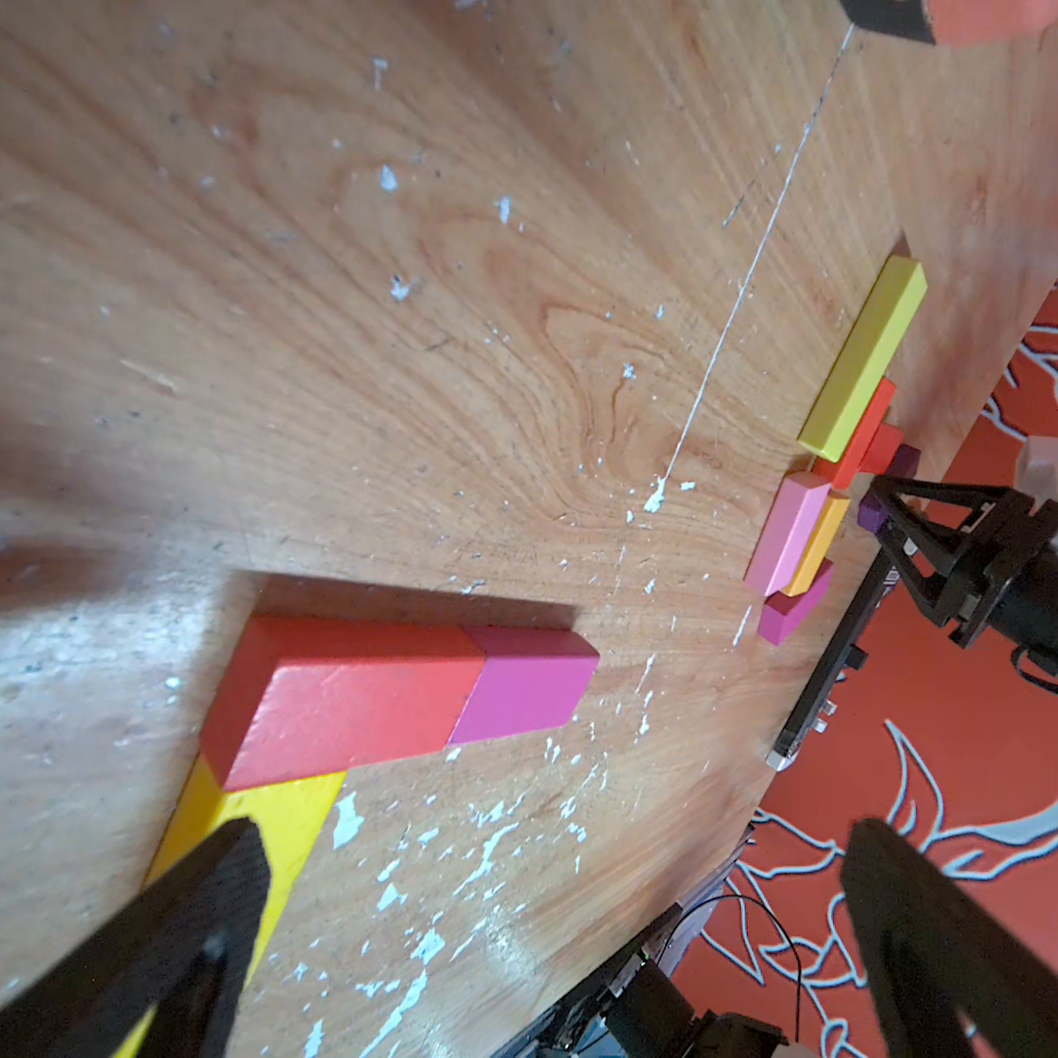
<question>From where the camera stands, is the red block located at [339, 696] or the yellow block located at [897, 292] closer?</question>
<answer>red block</answer>
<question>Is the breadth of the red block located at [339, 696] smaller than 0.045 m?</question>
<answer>Yep</answer>
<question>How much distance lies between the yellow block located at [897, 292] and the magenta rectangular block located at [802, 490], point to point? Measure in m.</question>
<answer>0.093</answer>
